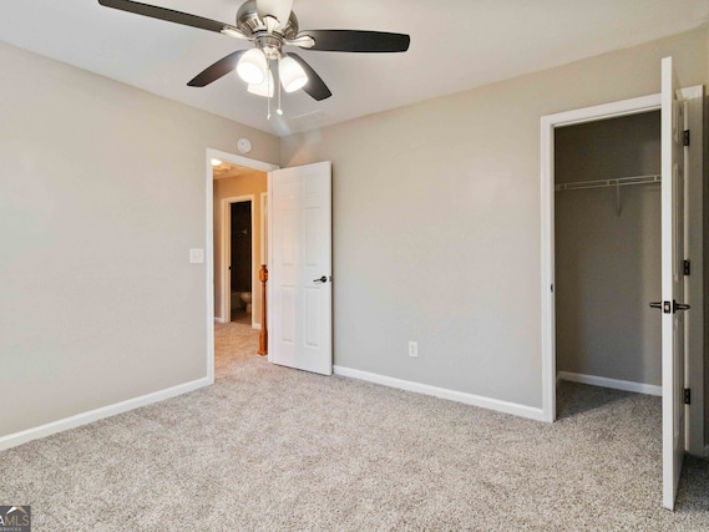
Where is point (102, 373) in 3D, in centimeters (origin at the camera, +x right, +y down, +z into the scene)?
(-178, 76, 270)

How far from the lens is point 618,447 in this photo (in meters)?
2.25

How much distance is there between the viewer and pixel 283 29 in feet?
5.77

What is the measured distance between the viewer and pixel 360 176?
350cm

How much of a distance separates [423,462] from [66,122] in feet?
10.0

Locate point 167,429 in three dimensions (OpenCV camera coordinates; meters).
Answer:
(-1.23, 1.07, 2.51)

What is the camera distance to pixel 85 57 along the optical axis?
2.43 metres

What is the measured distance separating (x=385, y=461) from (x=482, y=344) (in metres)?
1.22

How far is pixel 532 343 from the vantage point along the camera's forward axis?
2692 mm

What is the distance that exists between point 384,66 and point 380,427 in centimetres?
239

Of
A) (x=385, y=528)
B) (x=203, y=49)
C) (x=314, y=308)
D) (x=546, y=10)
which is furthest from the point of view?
(x=314, y=308)

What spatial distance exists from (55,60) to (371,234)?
252 cm

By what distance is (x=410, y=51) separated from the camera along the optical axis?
2371 millimetres

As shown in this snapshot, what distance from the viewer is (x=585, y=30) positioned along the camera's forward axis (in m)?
2.17

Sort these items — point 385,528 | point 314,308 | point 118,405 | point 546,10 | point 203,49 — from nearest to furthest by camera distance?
point 385,528, point 546,10, point 203,49, point 118,405, point 314,308

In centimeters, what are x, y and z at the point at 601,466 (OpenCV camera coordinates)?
(131, 106, 205)

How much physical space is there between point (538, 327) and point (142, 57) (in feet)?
10.4

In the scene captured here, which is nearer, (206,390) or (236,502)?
(236,502)

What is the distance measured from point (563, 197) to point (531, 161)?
1.13 metres

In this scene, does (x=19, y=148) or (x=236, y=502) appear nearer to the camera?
(x=236, y=502)

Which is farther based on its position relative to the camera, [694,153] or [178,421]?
[178,421]

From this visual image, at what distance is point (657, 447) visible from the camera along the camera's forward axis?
2.23m

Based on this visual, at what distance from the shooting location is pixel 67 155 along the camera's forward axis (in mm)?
2504
